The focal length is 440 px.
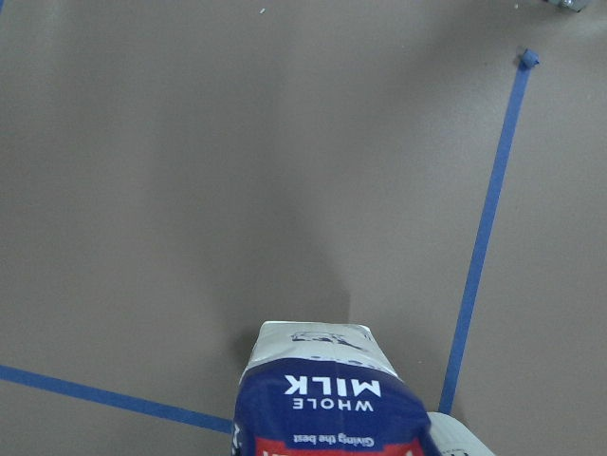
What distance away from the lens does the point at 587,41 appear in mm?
344

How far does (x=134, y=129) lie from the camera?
32.9 cm

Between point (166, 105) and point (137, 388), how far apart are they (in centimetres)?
21.1

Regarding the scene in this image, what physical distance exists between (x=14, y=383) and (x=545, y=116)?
45.0 cm

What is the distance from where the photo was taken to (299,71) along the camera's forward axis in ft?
1.097

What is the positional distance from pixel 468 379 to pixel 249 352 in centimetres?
16.8

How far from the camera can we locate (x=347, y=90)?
0.336 m

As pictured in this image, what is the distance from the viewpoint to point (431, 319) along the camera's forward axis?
338mm

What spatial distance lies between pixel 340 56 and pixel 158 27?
0.138 metres

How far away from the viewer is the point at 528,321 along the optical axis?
34.1 cm

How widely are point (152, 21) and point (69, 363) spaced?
0.262m

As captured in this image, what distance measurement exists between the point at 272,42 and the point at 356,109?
81mm

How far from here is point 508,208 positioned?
34.1 cm

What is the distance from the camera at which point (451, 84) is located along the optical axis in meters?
0.339

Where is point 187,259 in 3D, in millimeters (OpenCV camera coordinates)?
(-87, 22, 330)

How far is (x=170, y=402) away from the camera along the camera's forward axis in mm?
329

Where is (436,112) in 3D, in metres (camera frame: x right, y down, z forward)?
(0.102, -0.090, 0.339)

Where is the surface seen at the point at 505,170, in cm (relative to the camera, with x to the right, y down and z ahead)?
(15.6, -4.6, 34.1)
